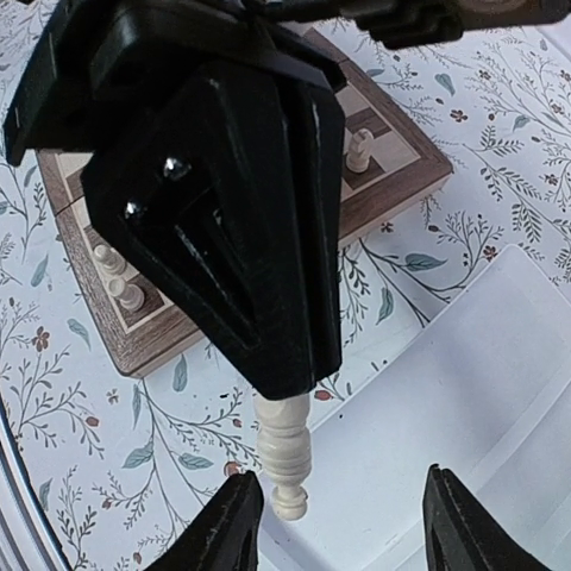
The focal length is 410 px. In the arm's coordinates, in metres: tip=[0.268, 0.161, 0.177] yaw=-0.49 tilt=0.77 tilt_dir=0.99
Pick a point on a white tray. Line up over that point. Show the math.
White tray: at (501, 395)
Spot straight below the gripper: (318, 444)
Offset right in the image ≈ 0.132 m
Offset up in the image ≈ 0.026 m
Image right, in the arm's axes = (cos(yaw), sin(yaw)) = (cos(-0.49), sin(-0.49)) = (0.882, -0.471)
Image up, in the arm's axes = (-sin(yaw), cos(yaw)) = (0.471, 0.882)
Move = offset right × image right + offset up × image up = 0.132 × (0.882, -0.471) + 0.026 × (0.471, 0.882) = (0.129, -0.039) m
Goal = tip + move = (0.268, 0.161) + (0.129, -0.039) = (0.397, 0.122) m
Distance to move = √(0.129² + (-0.039)²) = 0.135 m
Lined up already (within 0.02 m)? 0.135 ≥ 0.02, so no
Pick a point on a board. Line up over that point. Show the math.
Board: at (408, 169)
Spot straight below the gripper: (318, 444)
Offset right in the image ≈ 0.069 m
Offset up in the image ≈ 0.194 m
Image right, in the arm's axes = (cos(yaw), sin(yaw)) = (cos(-0.49), sin(-0.49)) = (0.882, -0.471)
Image up, in the arm's axes = (-sin(yaw), cos(yaw)) = (0.471, 0.882)
Move = offset right × image right + offset up × image up = 0.069 × (0.882, -0.471) + 0.194 × (0.471, 0.882) = (0.152, 0.139) m
Goal = tip + move = (0.268, 0.161) + (0.152, 0.139) = (0.420, 0.300) m
Distance to move = √(0.152² + 0.139²) = 0.206 m
Lined up already (within 0.02 m)? 0.206 ≥ 0.02, so no
